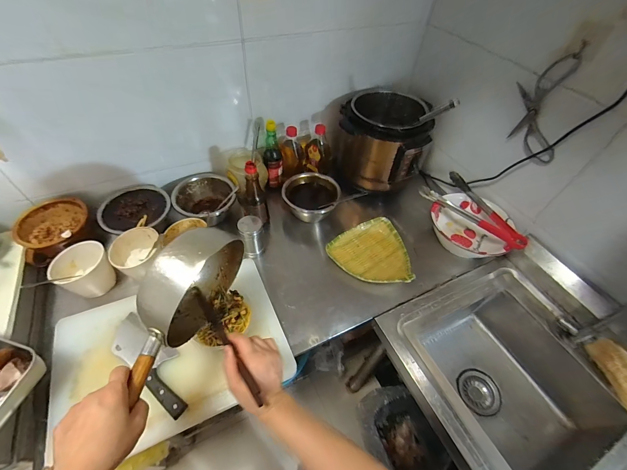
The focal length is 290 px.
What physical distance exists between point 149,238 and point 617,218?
3.336 feet

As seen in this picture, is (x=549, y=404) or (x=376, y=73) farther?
(x=376, y=73)

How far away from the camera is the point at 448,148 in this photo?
3.024ft

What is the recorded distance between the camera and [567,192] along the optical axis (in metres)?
0.638

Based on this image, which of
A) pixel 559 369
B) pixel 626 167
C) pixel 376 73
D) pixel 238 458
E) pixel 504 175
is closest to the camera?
pixel 626 167

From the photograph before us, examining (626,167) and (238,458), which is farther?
(238,458)

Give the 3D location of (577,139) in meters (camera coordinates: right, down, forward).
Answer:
(0.571, -0.208, 0.625)

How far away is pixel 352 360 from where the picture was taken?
1296mm

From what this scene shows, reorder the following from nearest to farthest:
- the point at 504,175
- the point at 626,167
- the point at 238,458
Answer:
the point at 626,167 < the point at 504,175 < the point at 238,458

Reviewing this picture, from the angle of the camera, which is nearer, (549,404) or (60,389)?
(60,389)

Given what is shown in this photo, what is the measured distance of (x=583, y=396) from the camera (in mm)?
662

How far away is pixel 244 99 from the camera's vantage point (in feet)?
2.567

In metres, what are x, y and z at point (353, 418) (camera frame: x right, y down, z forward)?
(0.168, 0.779, 1.224)

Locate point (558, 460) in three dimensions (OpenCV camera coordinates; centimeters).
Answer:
(57.3, 52.8, 67.5)

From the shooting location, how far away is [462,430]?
0.558 m

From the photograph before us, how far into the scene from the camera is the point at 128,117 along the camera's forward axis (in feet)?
2.373

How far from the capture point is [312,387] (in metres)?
1.274

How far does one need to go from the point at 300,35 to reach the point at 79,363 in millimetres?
926

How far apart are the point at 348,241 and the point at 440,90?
0.538m

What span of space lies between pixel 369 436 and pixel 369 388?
0.298m

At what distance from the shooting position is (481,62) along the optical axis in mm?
723

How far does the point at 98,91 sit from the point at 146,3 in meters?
0.221

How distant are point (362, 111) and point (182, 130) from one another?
514 mm
